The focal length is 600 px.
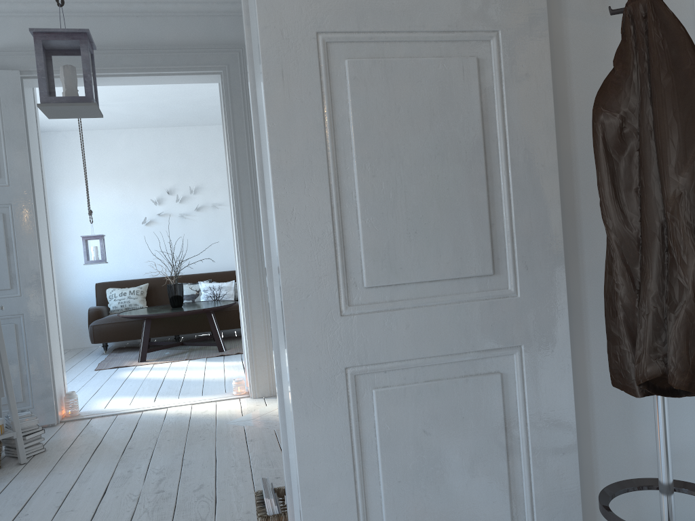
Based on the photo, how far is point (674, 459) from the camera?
5.19 ft

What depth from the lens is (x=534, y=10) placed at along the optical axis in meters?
1.38

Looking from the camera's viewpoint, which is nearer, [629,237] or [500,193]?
[629,237]

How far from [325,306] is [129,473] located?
2189 millimetres

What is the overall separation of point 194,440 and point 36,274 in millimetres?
1588

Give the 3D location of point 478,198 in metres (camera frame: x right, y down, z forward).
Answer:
(0.29, -0.16, 1.36)

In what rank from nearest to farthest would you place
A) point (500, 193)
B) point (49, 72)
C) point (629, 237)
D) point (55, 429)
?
point (629, 237)
point (500, 193)
point (49, 72)
point (55, 429)

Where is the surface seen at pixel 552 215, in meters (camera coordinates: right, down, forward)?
(0.48, -0.13, 1.40)

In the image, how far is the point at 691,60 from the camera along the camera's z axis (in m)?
1.03

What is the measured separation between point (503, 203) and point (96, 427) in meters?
3.41

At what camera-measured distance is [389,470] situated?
1.33m

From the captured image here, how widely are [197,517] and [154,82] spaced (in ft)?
10.2

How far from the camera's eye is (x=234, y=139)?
4.24 metres

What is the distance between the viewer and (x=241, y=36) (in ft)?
14.1

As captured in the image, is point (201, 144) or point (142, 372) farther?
point (201, 144)

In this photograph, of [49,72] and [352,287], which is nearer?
[352,287]

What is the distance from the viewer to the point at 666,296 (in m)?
1.05

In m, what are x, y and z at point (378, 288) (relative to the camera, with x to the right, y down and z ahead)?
(0.07, 0.04, 1.32)

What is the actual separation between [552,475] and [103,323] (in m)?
6.50

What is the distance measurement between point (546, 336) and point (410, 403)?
36cm

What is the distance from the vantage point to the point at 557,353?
141cm

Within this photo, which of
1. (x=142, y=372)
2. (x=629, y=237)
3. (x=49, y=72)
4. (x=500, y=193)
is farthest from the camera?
(x=142, y=372)

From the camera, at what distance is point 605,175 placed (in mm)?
1090
